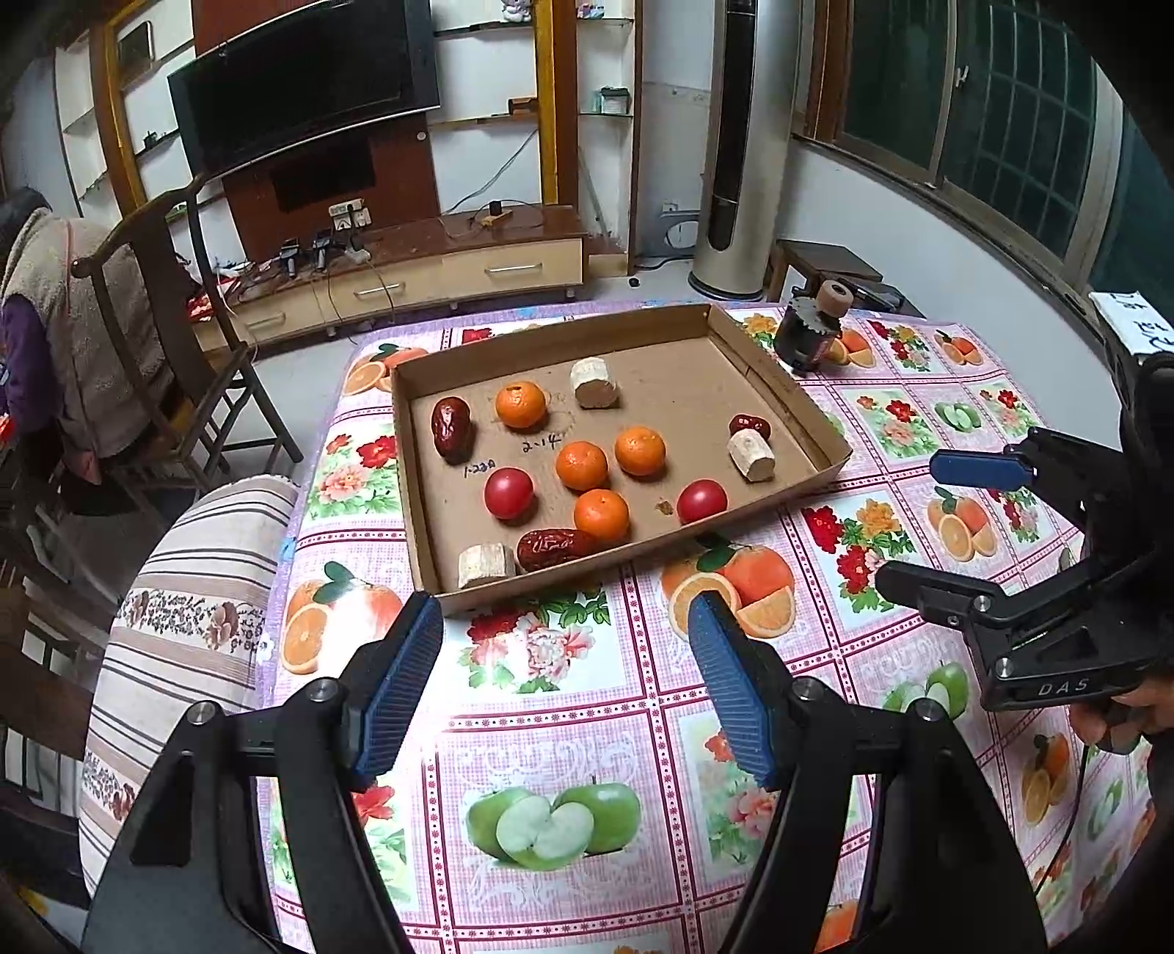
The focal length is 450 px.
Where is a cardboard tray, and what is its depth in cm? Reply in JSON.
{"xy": [687, 369], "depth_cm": 38.3}
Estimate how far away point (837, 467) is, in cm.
27.8
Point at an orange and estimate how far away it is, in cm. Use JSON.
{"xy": [580, 465], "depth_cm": 28.5}
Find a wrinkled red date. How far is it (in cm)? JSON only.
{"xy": [450, 415], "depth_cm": 31.0}
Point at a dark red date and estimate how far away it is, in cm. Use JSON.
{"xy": [544, 548], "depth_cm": 24.8}
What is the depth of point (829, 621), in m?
0.242
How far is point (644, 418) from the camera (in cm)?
34.4
